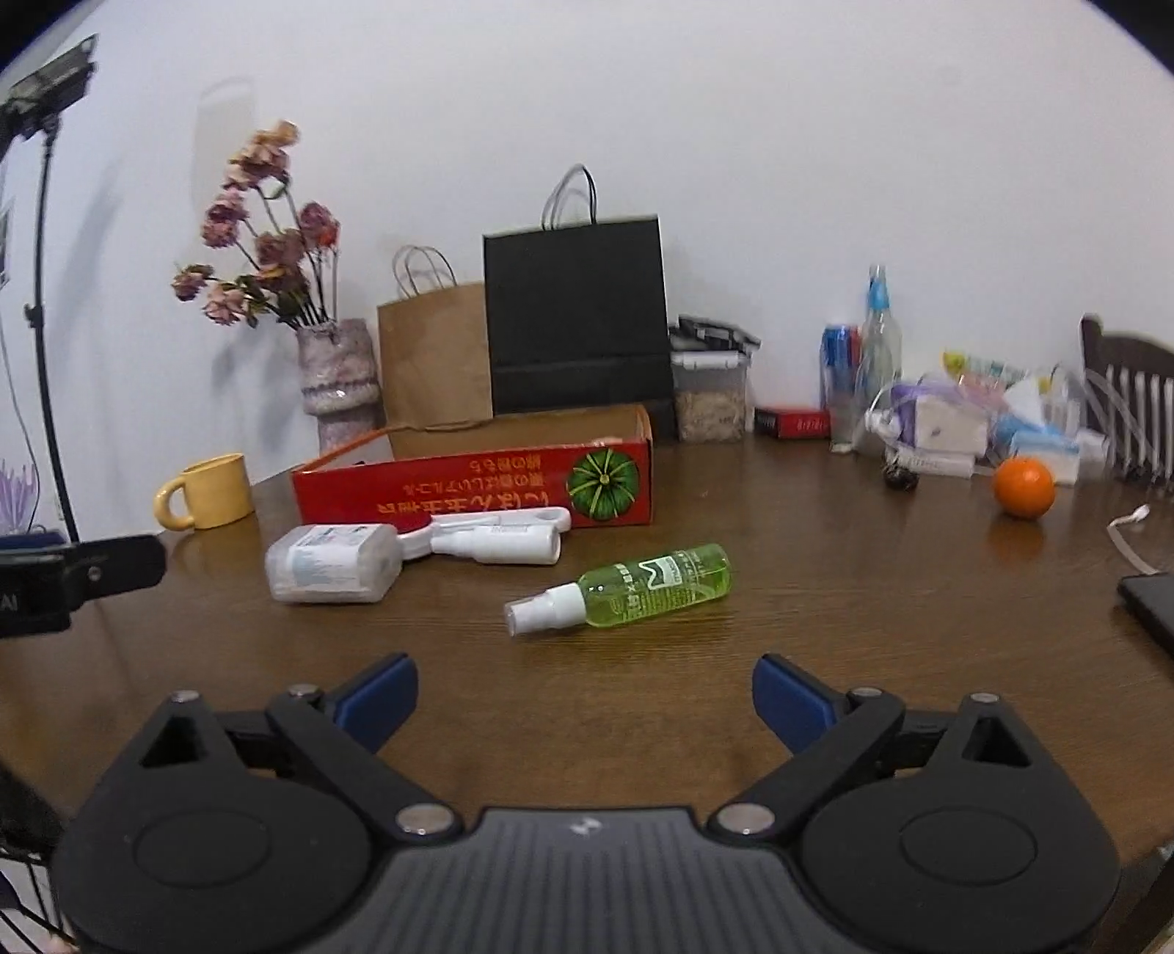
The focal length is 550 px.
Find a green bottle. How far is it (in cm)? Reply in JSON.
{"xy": [633, 591], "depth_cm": 29.2}
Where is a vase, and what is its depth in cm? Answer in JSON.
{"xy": [336, 356], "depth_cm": 76.2}
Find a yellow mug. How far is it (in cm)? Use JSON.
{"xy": [218, 494], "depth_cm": 56.6}
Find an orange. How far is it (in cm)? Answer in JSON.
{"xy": [1025, 488], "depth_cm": 37.1}
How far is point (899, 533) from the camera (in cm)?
38.8
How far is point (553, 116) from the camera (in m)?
0.695
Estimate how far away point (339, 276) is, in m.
0.827
